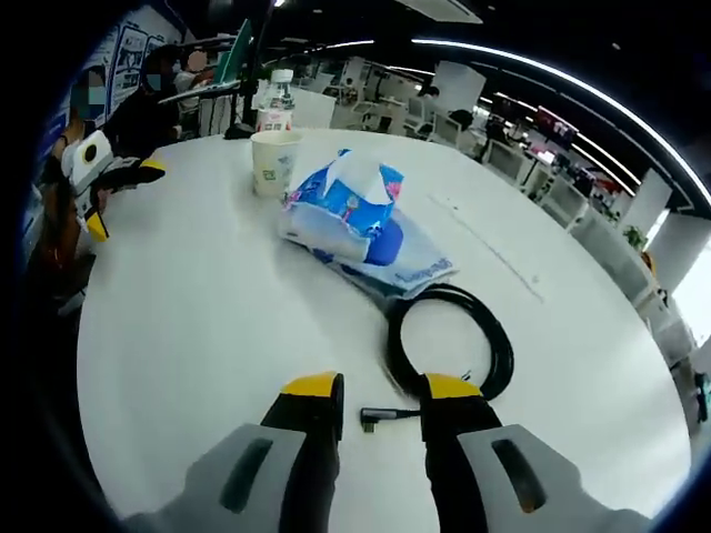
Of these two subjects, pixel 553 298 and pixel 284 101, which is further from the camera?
pixel 553 298

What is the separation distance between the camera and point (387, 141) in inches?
28.61

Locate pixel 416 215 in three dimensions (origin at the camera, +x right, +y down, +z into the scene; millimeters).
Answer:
(65, -86, 368)

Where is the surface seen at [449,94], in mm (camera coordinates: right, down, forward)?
(1381, -3270, 3376)

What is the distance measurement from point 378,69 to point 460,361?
5152 mm

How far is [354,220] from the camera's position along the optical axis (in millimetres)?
213

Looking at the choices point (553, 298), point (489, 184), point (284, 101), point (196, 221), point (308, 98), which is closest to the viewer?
point (196, 221)

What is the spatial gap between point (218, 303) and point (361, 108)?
4.682 meters

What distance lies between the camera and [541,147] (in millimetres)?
2654

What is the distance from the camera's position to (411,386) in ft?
0.543

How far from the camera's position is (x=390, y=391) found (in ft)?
0.540

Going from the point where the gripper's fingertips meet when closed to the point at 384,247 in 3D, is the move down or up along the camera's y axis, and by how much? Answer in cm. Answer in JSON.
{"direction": "up", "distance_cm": 7.8}

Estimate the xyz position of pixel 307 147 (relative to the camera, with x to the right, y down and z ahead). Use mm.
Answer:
(-165, -297, 502)

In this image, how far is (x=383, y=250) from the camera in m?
0.233

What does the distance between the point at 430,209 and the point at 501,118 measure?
4419 mm

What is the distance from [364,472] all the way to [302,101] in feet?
7.410

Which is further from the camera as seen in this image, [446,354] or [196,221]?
[196,221]

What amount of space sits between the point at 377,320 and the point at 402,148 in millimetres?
667

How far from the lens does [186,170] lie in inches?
12.55

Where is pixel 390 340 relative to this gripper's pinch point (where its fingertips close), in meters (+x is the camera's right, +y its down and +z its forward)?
(0.001, 0.002, 0.059)

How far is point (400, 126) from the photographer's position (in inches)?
130.73

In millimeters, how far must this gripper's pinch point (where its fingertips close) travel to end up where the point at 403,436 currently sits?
67

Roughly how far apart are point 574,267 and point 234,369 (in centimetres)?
70.2

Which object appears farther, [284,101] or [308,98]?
[308,98]

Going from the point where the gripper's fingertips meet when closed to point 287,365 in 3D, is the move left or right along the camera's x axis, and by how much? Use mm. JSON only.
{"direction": "left", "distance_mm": 77}

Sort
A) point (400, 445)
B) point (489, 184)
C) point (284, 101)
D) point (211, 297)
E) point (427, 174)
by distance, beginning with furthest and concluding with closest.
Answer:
point (489, 184) > point (427, 174) > point (284, 101) > point (211, 297) > point (400, 445)

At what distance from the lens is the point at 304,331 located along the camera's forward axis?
183 mm
